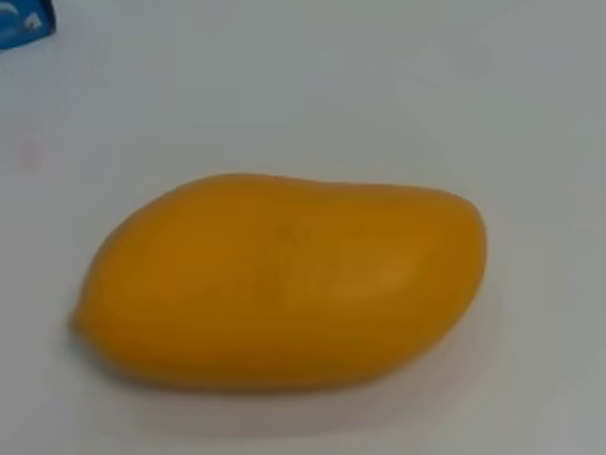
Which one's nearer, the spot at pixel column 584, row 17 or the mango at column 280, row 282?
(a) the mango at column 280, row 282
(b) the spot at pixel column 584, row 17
(a)
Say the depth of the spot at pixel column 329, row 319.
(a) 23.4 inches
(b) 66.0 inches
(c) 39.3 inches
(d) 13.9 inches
(d)
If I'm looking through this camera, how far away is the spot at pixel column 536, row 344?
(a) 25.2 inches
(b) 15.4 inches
(b)
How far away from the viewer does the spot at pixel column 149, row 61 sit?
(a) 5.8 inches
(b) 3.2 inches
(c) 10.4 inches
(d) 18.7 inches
(d)
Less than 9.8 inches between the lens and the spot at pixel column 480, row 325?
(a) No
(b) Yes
(a)
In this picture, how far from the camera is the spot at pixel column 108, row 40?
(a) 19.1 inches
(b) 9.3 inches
(a)
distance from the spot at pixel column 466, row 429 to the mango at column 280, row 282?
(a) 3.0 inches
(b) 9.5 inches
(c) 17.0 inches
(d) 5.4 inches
(a)
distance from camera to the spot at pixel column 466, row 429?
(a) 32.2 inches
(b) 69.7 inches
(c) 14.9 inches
(c)
